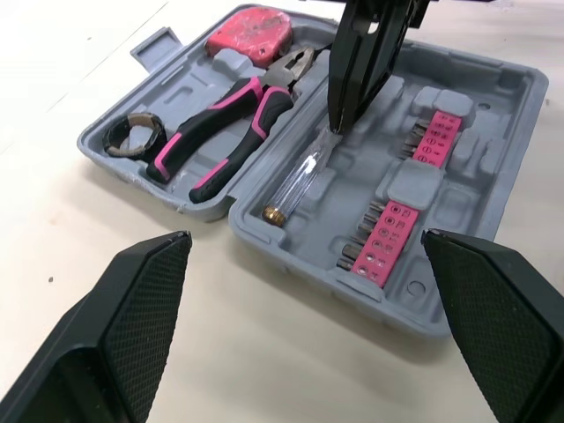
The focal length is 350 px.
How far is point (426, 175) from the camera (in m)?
0.182
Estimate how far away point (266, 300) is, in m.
0.176
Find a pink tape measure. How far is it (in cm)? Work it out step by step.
Position in the image: (254, 26)
Opposite edges: (220, 27), (289, 43)
Apparent size = √((289 - 220)² + (43 - 27)²) = 71 px
True size ≈ 6.1 cm
Distance from the camera = focal length × true size / apparent size = 350 × 6.1 / 71 = 30.1 cm
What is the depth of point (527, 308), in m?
0.061
